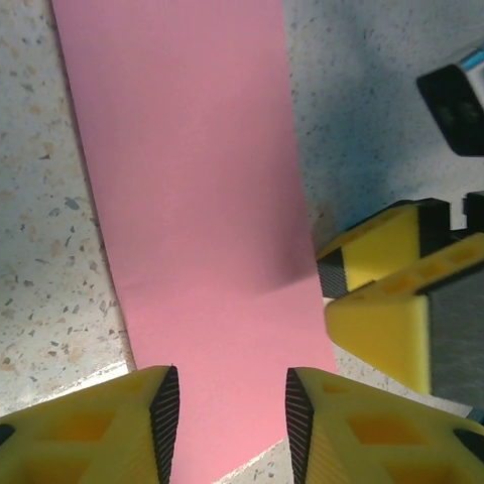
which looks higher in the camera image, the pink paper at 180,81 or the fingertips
the pink paper at 180,81

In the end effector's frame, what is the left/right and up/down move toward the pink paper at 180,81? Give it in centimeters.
2.0 cm to the left / 5.9 cm up

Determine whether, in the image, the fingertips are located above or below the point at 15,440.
above

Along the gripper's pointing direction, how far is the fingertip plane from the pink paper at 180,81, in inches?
3.7 in

